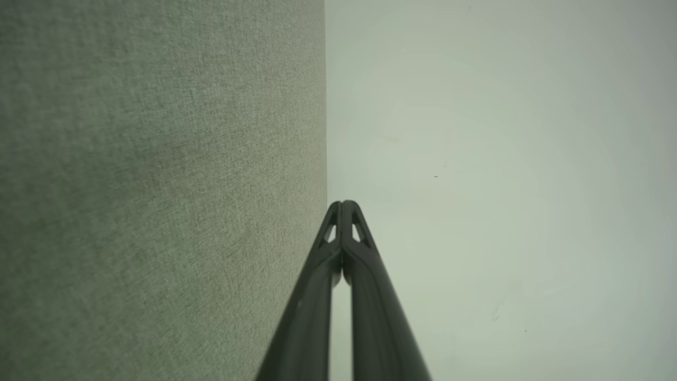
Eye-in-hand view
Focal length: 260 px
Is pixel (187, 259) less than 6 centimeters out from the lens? nope
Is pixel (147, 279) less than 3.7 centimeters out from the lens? nope
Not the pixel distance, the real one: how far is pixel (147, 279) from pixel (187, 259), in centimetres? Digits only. 1.7
